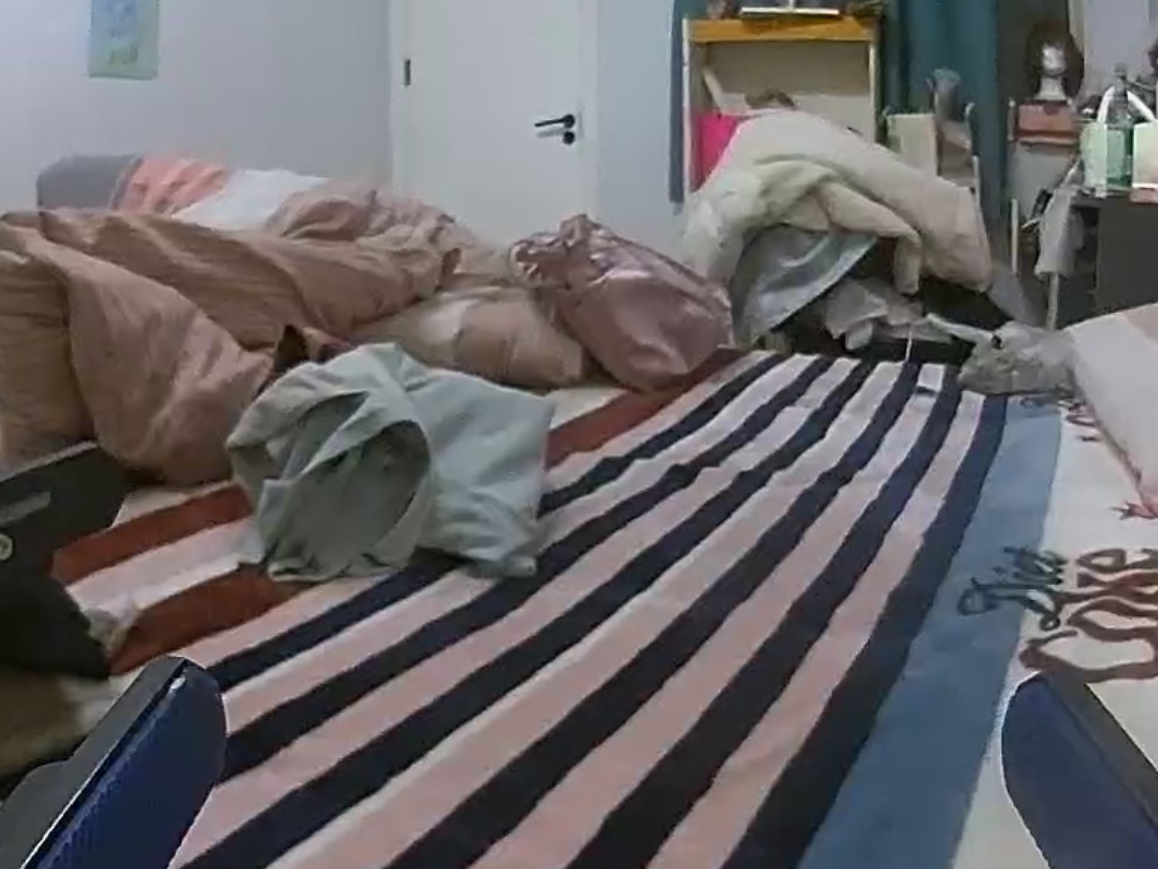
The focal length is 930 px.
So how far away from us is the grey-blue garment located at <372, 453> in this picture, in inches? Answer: 27 in
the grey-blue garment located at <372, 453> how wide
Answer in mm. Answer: 254 mm
